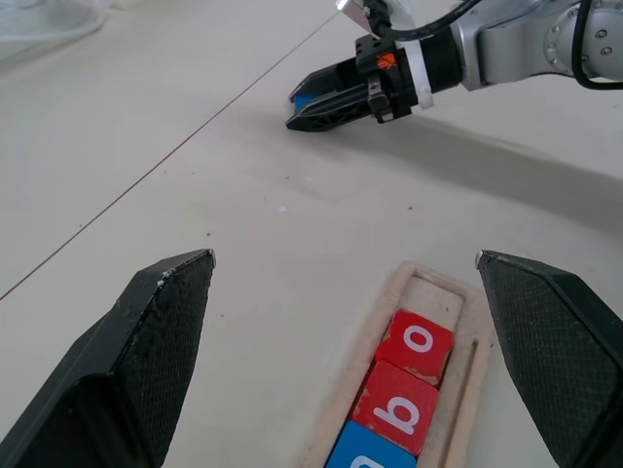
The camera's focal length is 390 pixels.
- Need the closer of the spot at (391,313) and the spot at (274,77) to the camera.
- the spot at (391,313)
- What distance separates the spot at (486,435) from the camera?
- approximately 169 millimeters
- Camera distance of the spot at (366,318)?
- approximately 202 millimeters
